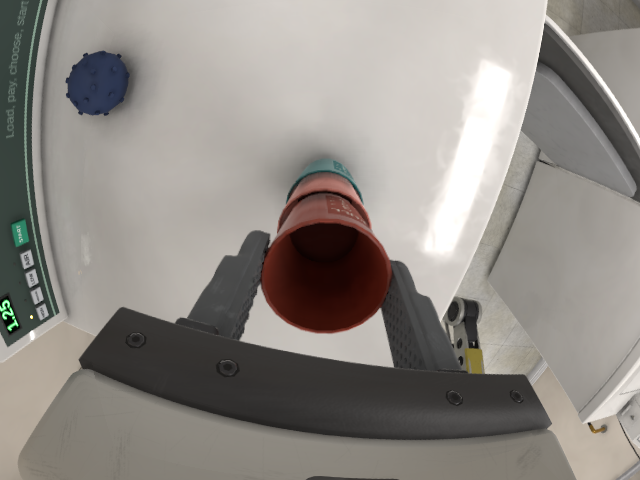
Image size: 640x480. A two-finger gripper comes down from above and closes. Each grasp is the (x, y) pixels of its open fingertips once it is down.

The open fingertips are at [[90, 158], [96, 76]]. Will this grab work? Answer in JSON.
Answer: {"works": false, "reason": "finger_hits_object"}

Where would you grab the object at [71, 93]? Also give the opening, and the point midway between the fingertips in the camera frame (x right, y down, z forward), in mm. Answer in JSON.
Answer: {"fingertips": [[98, 125], [107, 41]], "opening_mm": 87, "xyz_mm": [-216, -154, 219]}

